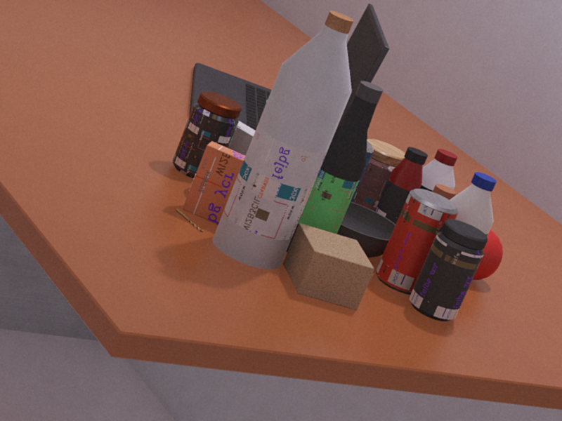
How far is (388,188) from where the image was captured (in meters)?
2.367

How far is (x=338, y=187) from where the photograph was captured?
212.3cm

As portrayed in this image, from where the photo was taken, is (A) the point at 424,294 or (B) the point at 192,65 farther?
(B) the point at 192,65

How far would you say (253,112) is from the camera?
8.843ft

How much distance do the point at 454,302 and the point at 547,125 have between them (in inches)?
33.19

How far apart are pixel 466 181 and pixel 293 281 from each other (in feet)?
2.854

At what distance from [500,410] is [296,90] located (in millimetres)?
1059

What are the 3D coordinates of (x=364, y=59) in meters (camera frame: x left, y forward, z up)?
(-0.127, 2.650, 0.230)

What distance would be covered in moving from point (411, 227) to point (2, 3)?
95.4 cm

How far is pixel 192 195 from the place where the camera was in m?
2.152

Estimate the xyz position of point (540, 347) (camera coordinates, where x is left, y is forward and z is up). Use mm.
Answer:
(-327, 2185, -173)

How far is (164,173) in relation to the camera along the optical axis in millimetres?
2270

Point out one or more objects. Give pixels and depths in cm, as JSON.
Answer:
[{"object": "bottle", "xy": [402, 184], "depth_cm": 235.5}]

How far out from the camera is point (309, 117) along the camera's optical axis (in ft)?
6.571

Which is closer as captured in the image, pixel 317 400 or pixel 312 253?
pixel 312 253

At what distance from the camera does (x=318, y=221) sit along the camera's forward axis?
7.005ft

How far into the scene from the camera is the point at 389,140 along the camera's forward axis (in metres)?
2.921
